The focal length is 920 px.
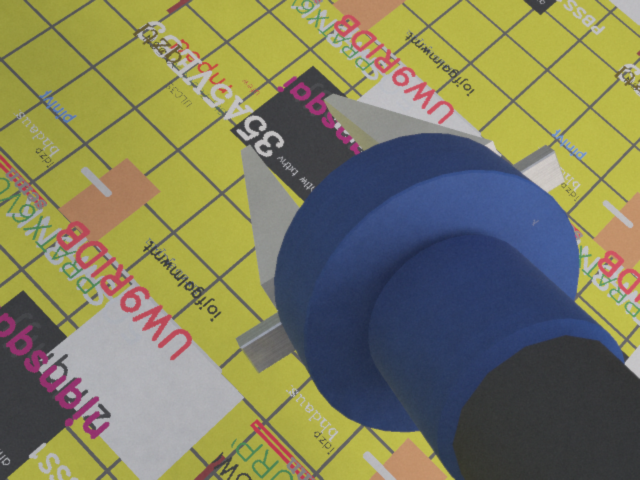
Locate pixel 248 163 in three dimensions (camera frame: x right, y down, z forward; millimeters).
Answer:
(-28, -30, 355)

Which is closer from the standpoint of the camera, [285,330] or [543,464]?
[543,464]

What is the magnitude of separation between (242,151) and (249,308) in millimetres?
136

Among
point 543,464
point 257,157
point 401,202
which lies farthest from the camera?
point 257,157

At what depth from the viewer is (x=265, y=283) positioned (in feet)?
0.89

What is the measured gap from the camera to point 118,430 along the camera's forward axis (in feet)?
1.47

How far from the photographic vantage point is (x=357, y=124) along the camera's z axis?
1.101 ft

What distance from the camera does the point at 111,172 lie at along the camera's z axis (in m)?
0.50

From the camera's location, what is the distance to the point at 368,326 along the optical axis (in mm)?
249

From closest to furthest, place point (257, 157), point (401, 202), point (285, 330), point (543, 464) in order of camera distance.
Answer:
1. point (543, 464)
2. point (401, 202)
3. point (285, 330)
4. point (257, 157)

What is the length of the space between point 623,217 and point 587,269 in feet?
0.15

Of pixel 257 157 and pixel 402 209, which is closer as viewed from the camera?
pixel 402 209

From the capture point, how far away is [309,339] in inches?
9.60

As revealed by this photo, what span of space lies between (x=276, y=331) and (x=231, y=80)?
0.962 ft

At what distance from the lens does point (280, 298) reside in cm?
26.1

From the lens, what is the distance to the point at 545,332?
20.5 centimetres

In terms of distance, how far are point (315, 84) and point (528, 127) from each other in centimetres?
13.3

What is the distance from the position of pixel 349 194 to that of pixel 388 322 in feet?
0.12

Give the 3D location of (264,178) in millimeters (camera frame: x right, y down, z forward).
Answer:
(-20, -22, 336)

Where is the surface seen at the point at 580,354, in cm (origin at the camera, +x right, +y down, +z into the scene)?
(5.7, 2.5, 19.9)

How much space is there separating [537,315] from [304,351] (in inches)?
2.62

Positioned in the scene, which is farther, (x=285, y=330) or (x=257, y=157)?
(x=257, y=157)

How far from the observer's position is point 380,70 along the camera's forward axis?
1.836ft
